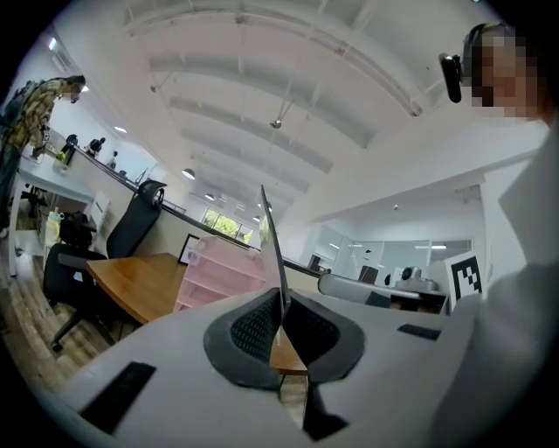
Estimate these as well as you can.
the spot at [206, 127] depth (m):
3.4
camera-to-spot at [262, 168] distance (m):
4.6
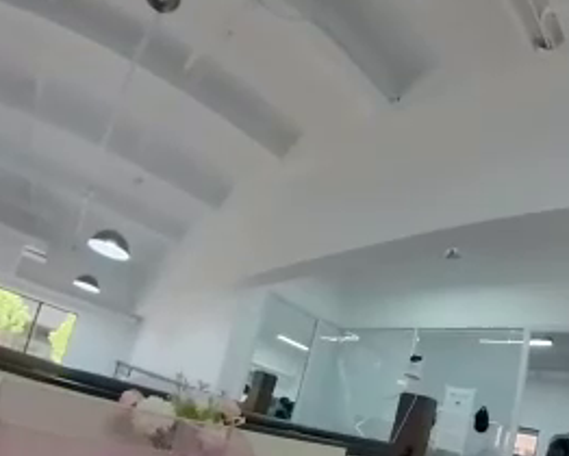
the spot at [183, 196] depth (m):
4.8
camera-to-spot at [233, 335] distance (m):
3.5
